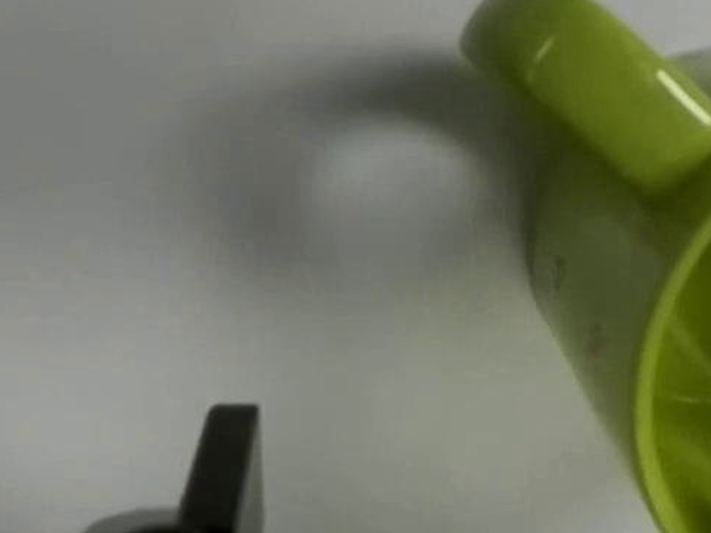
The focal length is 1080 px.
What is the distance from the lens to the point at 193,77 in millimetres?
226

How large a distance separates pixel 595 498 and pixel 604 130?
11.6 cm

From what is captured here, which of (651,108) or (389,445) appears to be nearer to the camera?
(651,108)

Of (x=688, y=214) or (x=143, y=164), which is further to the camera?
(x=143, y=164)

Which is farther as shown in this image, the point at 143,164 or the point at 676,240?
the point at 143,164

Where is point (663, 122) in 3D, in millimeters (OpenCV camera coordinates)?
(47, -22, 166)

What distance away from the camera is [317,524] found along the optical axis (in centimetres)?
25.6

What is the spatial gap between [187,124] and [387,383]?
0.239 feet

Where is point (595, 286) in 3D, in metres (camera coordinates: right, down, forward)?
(0.040, 0.003, 0.182)

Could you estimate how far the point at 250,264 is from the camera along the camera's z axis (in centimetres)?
23.7

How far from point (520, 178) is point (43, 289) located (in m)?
0.107

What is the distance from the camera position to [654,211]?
0.170 meters

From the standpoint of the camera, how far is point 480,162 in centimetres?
23.2

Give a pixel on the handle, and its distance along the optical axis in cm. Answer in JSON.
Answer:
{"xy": [598, 80], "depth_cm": 16.8}

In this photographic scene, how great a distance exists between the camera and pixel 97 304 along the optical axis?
240mm

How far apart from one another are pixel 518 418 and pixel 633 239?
0.086 meters

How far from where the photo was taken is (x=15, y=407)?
0.246 meters

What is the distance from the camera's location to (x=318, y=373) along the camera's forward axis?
24.5cm
